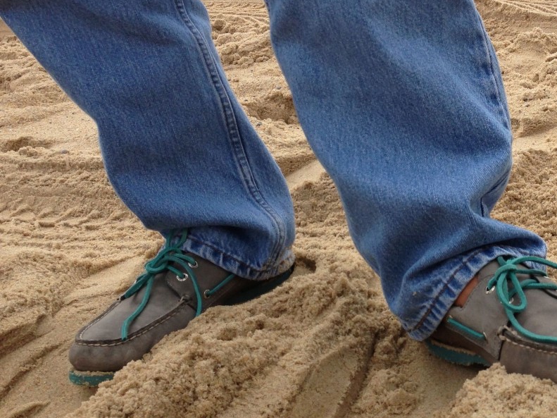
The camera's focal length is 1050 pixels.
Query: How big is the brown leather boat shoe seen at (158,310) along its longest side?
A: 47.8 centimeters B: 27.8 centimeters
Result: B
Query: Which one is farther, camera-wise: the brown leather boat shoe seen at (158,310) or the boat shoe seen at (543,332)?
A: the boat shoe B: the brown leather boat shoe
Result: B
